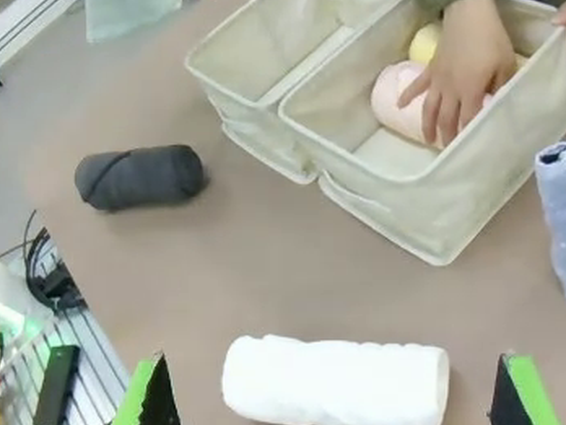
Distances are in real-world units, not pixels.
Question: need distance the spot at pixel x=184, y=205 to the spot at pixel x=304, y=118
Roughly is fine.
Answer: 25 centimeters.

Question: How far away does the spot at pixel x=179, y=355 sit from the point where this was shot? Roughly is fine.
Answer: 68 centimeters.

Question: Distance from camera: which is greater, the spot at pixel x=184, y=205 or the spot at pixel x=64, y=62?
Answer: The spot at pixel x=64, y=62.

